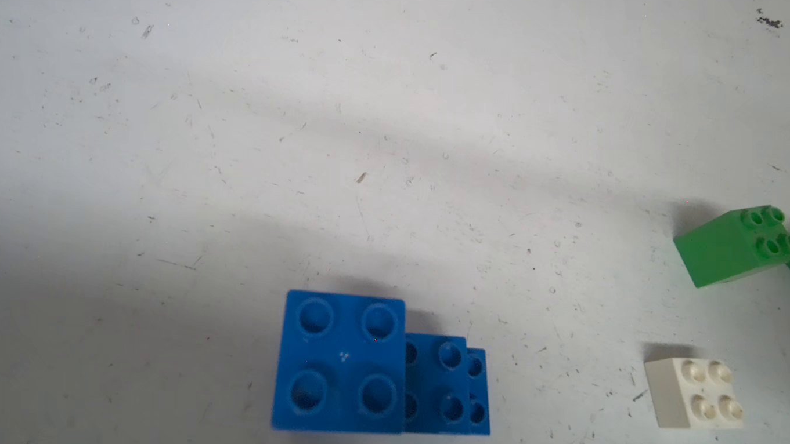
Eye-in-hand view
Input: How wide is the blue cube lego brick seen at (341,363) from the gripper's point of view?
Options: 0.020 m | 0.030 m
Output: 0.030 m
